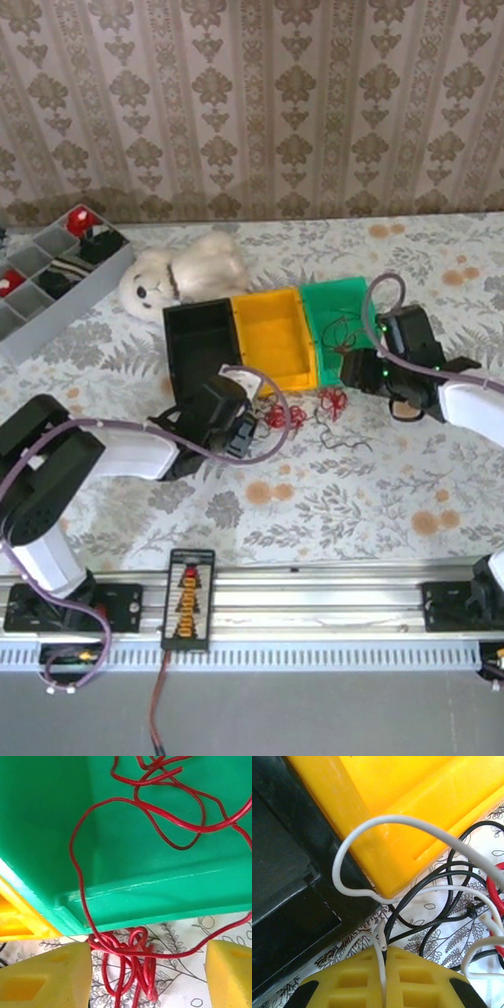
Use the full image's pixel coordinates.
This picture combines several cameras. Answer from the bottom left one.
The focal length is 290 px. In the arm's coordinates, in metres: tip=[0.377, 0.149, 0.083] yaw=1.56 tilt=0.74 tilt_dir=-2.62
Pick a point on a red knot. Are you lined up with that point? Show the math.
Red knot: pixel (128, 945)
Where the gripper would land if it went straight down: (201, 931)
Gap right in the image ≈ -0.039 m
Gap up in the image ≈ -0.007 m
Image right, in the arm's axes = (cos(yaw), sin(yaw)) = (cos(1.56), sin(1.56)) = (0.011, 1.000)
Image up, in the arm's axes = (-sin(yaw), cos(yaw)) = (-1.000, 0.011)
Move = gap right × image right + gap up × image up = -0.039 × (0.011, 1.000) + (-0.007) × (-1.000, 0.011) = (0.007, -0.039) m
Target = tip + move = (0.377, 0.149) + (0.007, -0.039) = (0.384, 0.110) m
Length of the move = √(0.007² + (-0.039)²) = 0.040 m
Lined up (within 0.02 m)? 0.040 ≥ 0.02, so no
